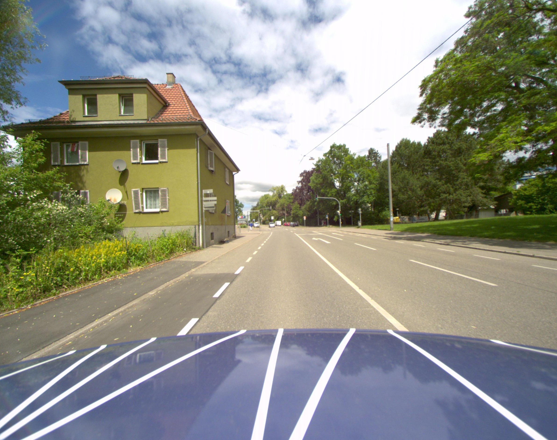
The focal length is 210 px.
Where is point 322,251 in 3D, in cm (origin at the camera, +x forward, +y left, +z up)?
(1107, -233, -167)

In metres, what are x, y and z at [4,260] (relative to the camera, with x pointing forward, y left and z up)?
(5.12, 6.51, -0.96)

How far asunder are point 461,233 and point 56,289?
21.7 m

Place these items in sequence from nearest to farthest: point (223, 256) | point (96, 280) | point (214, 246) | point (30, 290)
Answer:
point (30, 290) < point (96, 280) < point (223, 256) < point (214, 246)

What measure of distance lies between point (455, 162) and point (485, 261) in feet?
108

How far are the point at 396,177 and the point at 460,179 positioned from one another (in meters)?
8.92

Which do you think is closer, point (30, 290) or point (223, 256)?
point (30, 290)

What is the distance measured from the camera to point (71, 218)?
27.7ft

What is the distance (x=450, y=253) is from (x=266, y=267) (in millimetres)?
8773

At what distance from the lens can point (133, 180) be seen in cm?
1193

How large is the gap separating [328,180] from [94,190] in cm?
4321

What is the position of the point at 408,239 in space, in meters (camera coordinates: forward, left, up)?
(15.85, -9.78, -1.44)

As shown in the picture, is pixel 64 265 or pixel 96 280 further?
pixel 96 280

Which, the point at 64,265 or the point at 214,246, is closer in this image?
the point at 64,265

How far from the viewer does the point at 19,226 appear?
16.1ft

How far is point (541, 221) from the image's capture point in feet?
56.4

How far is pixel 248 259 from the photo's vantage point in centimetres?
971

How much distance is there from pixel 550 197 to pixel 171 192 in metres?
20.6

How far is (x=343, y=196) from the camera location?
5223cm

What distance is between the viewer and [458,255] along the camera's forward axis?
908 centimetres

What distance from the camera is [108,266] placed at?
6.37m

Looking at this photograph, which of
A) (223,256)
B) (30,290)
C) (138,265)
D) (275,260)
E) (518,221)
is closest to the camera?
(30,290)

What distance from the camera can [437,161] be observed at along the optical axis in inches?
1557
